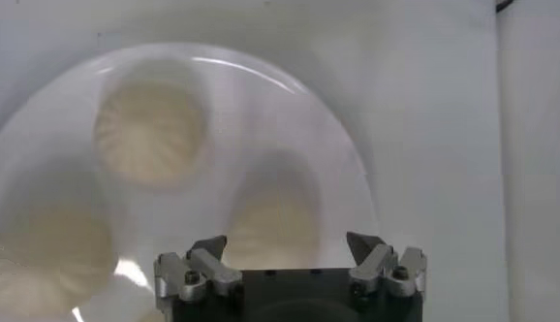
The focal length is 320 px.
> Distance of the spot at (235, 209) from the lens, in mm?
Depth: 279 mm.
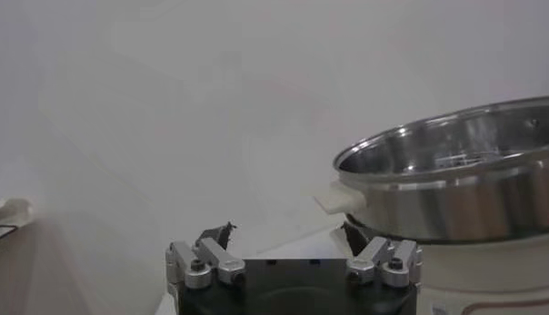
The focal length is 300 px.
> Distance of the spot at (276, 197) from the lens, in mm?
Depth: 709 mm.
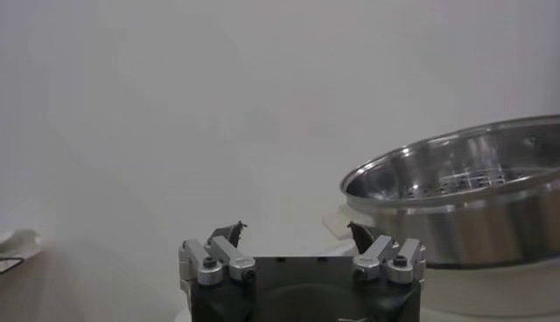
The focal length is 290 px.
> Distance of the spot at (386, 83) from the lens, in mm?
Depth: 704 mm.
